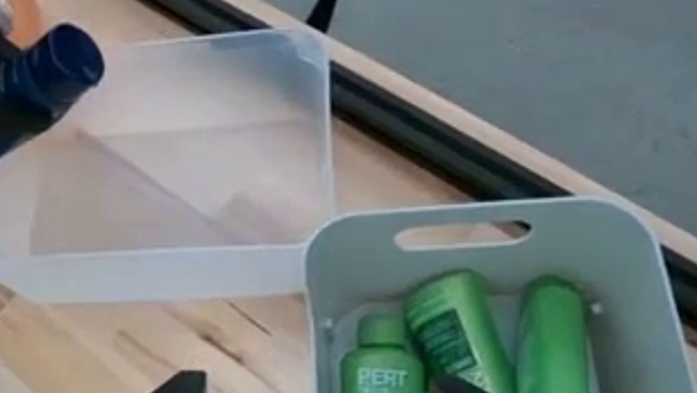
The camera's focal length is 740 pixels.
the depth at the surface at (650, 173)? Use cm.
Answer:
approximately 141 cm
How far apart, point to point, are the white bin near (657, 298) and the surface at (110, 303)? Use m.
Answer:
approximately 0.26 m
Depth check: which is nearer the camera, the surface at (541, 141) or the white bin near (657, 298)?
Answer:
the white bin near (657, 298)
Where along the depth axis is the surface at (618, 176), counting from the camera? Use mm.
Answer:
approximately 1403 mm
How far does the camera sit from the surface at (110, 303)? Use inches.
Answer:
approximately 15 in
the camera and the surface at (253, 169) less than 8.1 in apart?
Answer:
no
